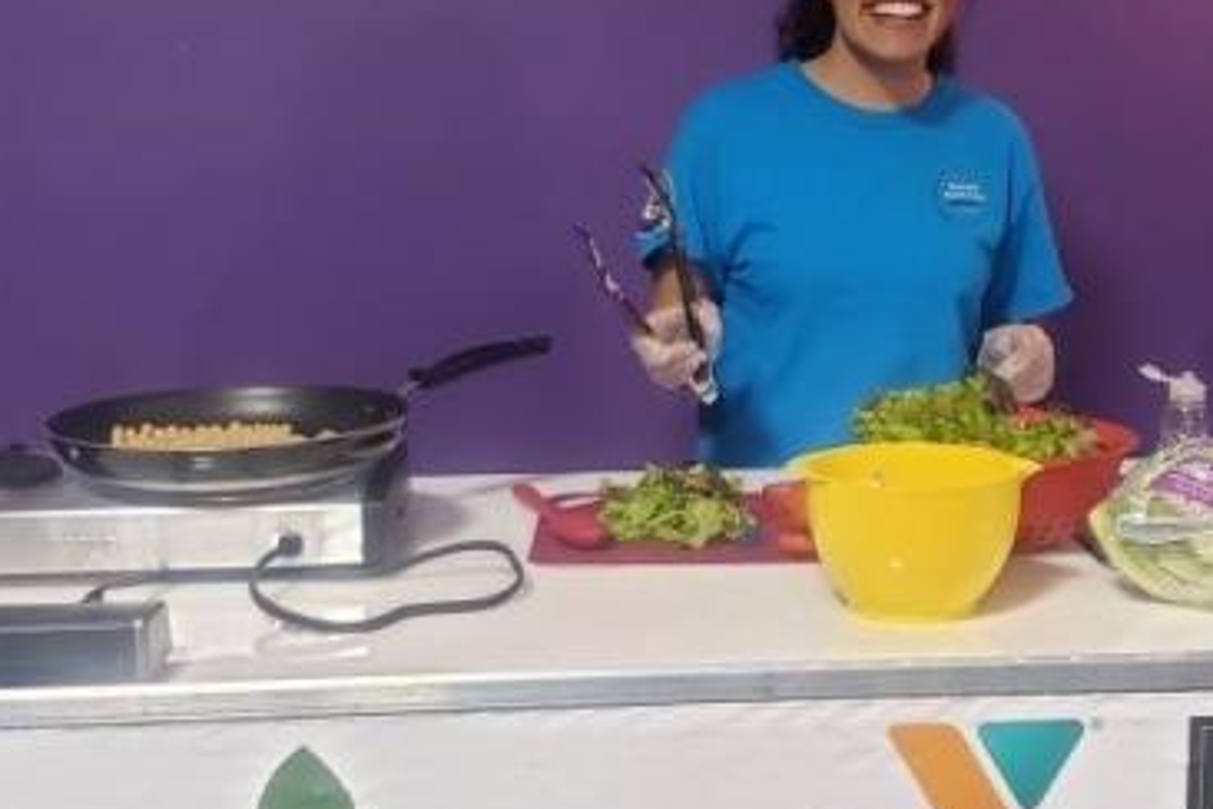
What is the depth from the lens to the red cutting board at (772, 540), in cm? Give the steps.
Edge pixels: (531, 526), (807, 524)
True size parallel to the image plane ≈ 23.8 cm
Size in pixels = √((807 − 531)² + (526 − 524)²) = 276 px
Focal length ≈ 1980 px
Depth = focal length × true size ÷ size in pixels = 1980 × 23.8 ÷ 276 = 170.7 cm
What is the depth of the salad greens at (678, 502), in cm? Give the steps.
Edge pixels: (600, 513), (749, 504)
True size parallel to the image plane ≈ 13.0 cm
Size in pixels = √((749 − 600)² + (513 − 504)²) = 149 px
Depth = focal length × true size ÷ size in pixels = 1980 × 13.0 ÷ 149 = 172.8 cm
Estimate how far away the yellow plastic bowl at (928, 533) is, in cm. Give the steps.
Edge pixels: (793, 470), (1035, 470)
True size parallel to the image plane ≈ 17.9 cm
Size in pixels = 1035 − 793 = 242 px
Depth = focal length × true size ÷ size in pixels = 1980 × 17.9 ÷ 242 = 146.5 cm
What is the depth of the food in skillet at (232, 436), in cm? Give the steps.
Edge pixels: (109, 439), (331, 435)
True size parallel to the image plane ≈ 19.2 cm
Size in pixels = √((331 − 109)² + (439 − 435)²) = 222 px
Depth = focal length × true size ÷ size in pixels = 1980 × 19.2 ÷ 222 = 171.2 cm
